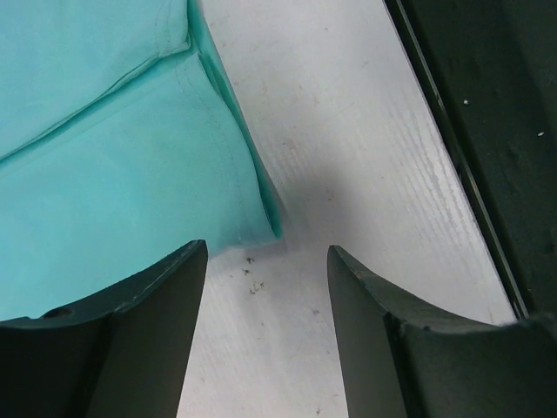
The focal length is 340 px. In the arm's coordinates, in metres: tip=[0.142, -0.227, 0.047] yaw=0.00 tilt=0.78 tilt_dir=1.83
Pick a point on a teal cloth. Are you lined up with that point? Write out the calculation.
Teal cloth: pixel (144, 170)
Where the gripper would land if it went straight down: (285, 236)
Offset right in the picture ≈ -0.084 m
Offset up in the picture ≈ 0.034 m
Picture right, in the arm's axes = (cos(yaw), sin(yaw)) = (cos(0.00), sin(0.00)) = (1.000, 0.000)
Picture up, in the arm's axes = (-sin(yaw), cos(yaw)) = (0.000, 1.000)
Move = offset right × picture right + offset up × picture up = -0.084 × (1.000, 0.000) + 0.034 × (0.000, 1.000) = (-0.084, 0.034) m
New position = tip + move = (0.142, -0.227) + (-0.084, 0.034) = (0.058, -0.193) m
Distance to move = √((-0.084)² + 0.034²) = 0.091 m
Lined up (within 0.02 m)? 0.091 ≥ 0.02, so no
